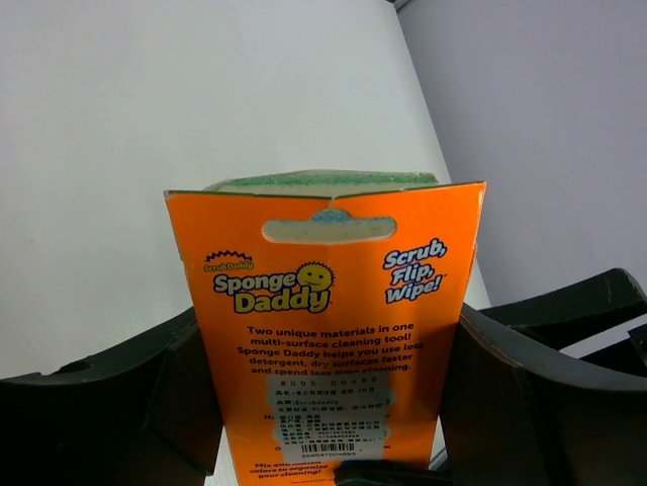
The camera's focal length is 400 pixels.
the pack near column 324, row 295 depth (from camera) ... 4 in.
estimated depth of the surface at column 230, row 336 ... 4 in.
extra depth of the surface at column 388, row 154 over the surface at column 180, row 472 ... 20 in.
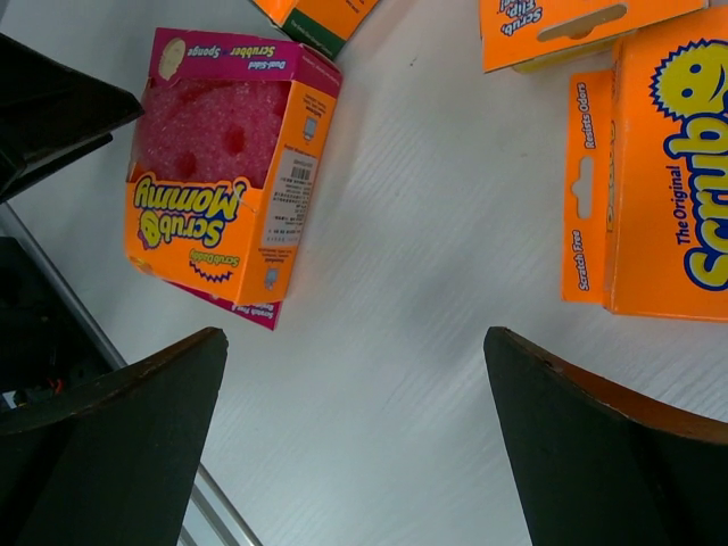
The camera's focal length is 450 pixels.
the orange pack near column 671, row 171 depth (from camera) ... 6 in.
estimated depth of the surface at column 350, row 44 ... 9 in.
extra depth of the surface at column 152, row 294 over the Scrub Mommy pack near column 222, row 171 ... 3 in.
